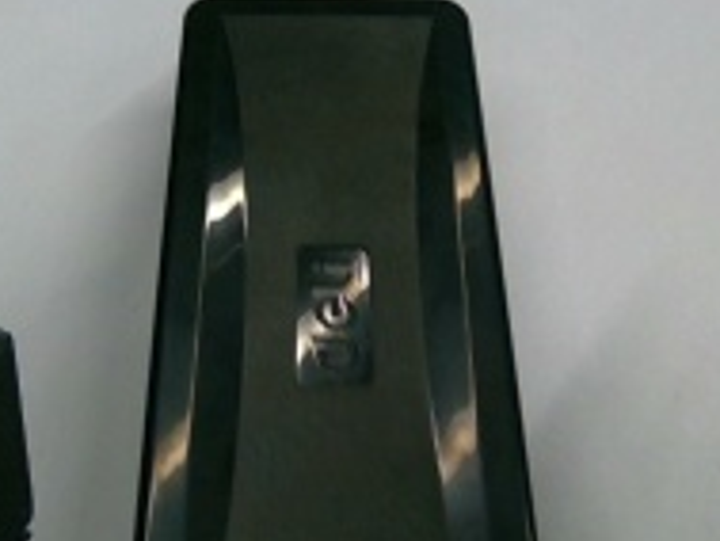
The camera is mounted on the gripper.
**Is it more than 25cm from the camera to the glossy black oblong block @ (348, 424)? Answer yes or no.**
no

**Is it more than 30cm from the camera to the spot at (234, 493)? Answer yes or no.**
no

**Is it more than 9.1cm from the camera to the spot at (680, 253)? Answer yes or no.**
yes

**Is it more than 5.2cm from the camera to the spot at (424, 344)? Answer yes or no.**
yes

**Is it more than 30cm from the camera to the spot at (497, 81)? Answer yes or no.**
no

